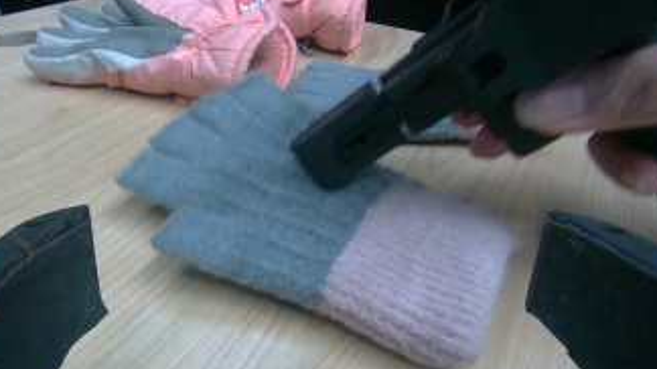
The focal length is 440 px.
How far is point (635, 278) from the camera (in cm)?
6.5
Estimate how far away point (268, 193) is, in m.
0.183
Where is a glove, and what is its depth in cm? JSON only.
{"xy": [374, 252], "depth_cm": 16.1}
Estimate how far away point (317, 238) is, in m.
0.167
